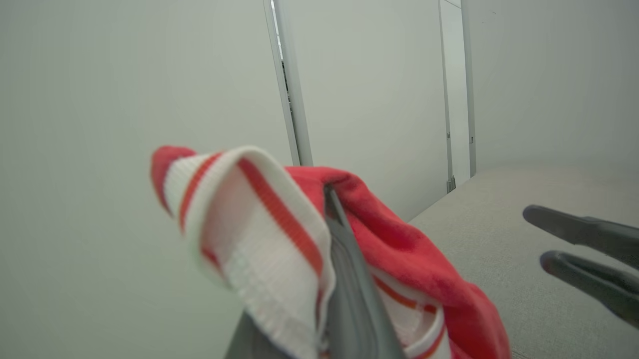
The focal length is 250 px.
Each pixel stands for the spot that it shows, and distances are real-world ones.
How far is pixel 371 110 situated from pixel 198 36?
0.63 metres

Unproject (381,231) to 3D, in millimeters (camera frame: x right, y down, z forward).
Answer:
(27, 25, 104)

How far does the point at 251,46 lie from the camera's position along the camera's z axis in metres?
0.61

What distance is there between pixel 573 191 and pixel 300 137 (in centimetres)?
83.2

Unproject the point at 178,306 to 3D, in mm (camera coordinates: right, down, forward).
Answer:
(-323, 309, 545)

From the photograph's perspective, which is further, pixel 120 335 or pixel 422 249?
pixel 120 335

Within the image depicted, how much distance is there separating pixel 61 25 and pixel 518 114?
1.55 metres

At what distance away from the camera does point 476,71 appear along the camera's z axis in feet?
3.88

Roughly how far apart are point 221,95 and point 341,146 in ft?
1.41

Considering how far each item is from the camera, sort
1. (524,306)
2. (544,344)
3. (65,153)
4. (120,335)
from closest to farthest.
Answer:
1. (544,344)
2. (524,306)
3. (65,153)
4. (120,335)

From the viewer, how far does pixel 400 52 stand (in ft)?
3.43

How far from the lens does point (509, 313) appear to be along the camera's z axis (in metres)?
0.36

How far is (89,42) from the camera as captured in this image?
1.354 ft

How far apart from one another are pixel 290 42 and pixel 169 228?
57.0 cm

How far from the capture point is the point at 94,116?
1.406ft

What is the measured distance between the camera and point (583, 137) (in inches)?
37.47

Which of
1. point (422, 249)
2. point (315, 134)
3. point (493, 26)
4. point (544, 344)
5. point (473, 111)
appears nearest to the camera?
point (422, 249)

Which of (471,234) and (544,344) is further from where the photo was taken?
(471,234)

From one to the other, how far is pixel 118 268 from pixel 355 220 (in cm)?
57.7

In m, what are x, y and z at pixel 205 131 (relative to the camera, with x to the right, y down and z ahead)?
(-0.264, -0.095, 0.560)

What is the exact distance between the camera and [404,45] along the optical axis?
105.8cm

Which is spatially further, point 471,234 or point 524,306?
point 471,234

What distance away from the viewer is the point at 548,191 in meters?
0.72
